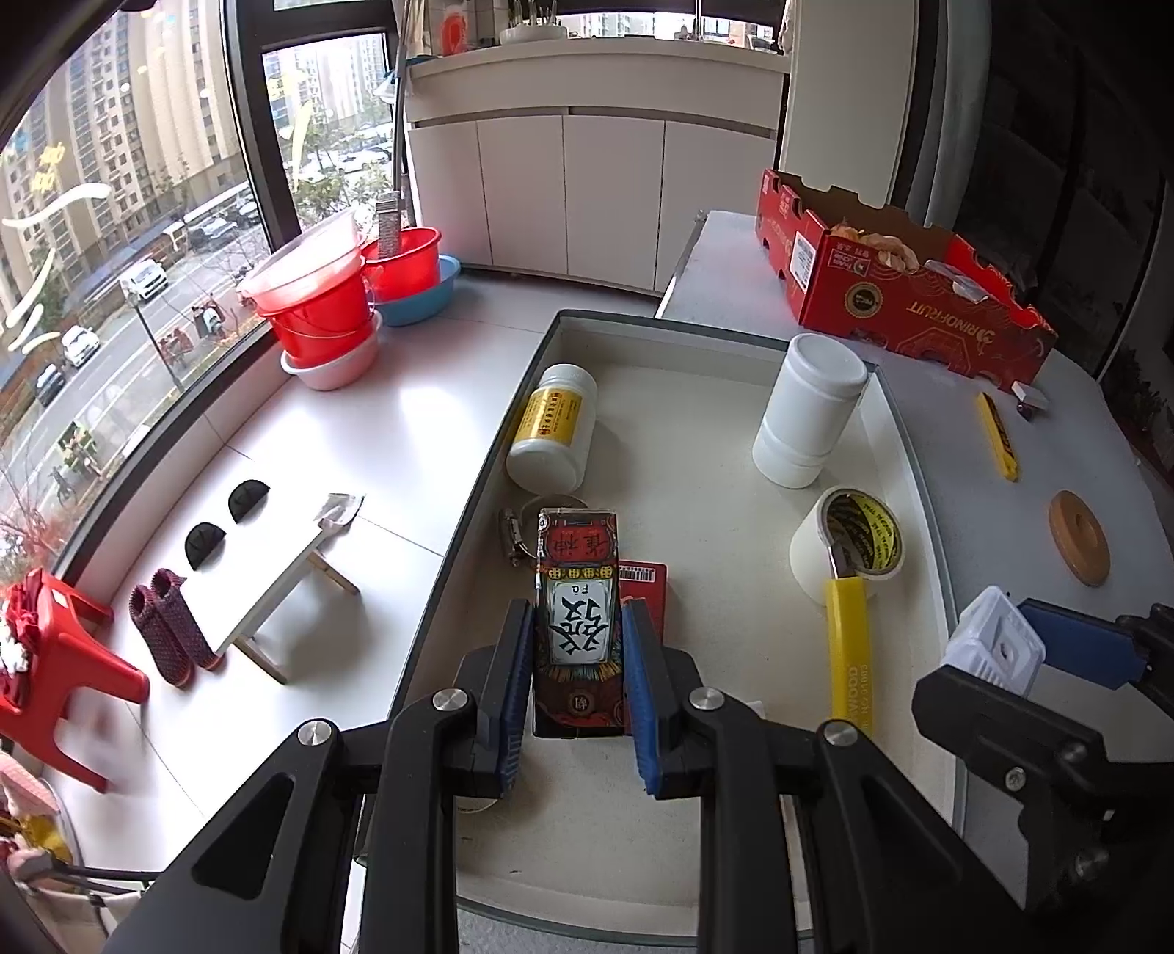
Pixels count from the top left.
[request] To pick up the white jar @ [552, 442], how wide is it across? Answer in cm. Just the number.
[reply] 3.2
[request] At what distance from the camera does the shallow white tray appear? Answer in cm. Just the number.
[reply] 12.0
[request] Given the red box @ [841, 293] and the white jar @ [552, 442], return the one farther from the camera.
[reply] red box
